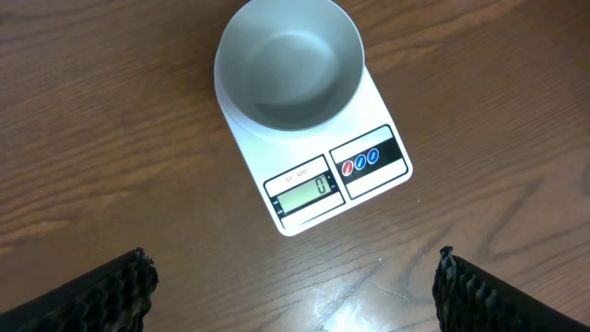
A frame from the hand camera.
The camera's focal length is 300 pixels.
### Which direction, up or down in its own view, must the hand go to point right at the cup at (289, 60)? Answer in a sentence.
The gripper should go up.

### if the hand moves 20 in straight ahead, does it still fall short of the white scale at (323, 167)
Nope

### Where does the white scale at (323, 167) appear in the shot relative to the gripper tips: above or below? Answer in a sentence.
In the shot, the white scale at (323, 167) is above the gripper tips.

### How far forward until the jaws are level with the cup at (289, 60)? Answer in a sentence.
The cup at (289, 60) is 9.1 in ahead.

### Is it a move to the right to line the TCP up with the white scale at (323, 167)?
Yep

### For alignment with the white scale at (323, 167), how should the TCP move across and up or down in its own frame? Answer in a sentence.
Move the gripper 1.0 in right and 2.4 in down.

